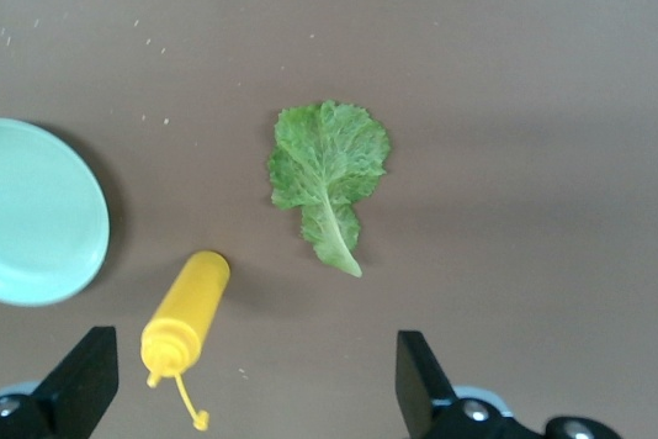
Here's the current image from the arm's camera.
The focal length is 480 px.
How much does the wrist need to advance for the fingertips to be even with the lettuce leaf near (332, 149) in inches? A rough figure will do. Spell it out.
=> Twelve inches
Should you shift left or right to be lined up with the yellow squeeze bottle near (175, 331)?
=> Left
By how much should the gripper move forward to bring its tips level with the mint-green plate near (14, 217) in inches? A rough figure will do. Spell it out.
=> Thirteen inches
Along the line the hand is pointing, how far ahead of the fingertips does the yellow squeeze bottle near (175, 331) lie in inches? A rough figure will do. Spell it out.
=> Eight inches
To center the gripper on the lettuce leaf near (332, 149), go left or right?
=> Right
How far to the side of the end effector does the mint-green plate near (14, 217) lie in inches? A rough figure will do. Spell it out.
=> Left: eleven inches
